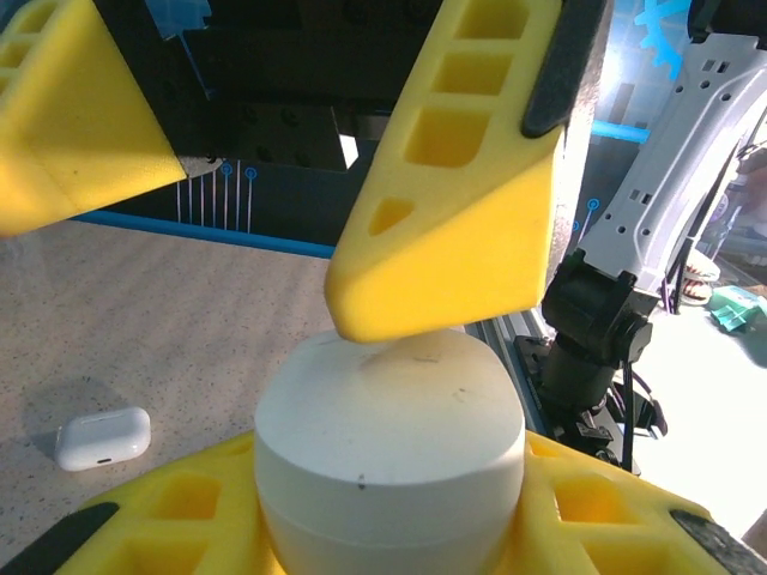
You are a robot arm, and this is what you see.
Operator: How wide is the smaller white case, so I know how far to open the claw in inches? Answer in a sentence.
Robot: It's about 1.5 in across.
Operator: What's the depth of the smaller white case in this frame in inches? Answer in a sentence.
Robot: The camera is 12.8 in from the smaller white case.
